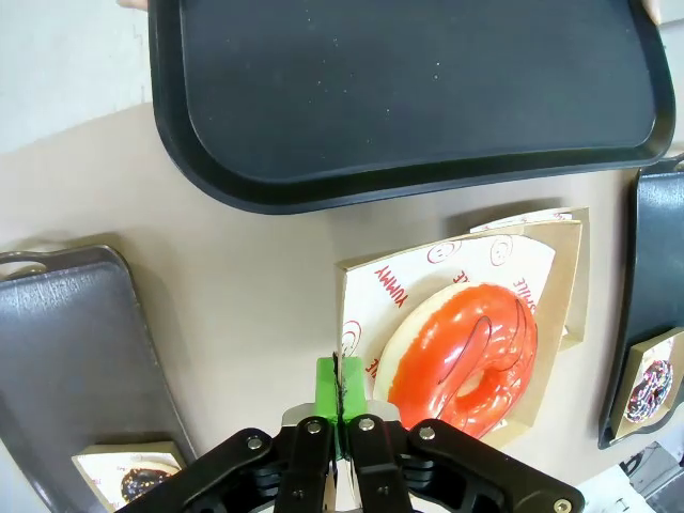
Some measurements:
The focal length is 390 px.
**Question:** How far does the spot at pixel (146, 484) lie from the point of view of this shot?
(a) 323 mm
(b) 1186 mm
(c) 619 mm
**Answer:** (a)

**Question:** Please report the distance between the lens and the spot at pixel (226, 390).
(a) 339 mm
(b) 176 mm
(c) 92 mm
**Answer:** (a)

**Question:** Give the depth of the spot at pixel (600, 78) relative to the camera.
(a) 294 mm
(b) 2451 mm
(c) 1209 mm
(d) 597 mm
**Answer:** (a)

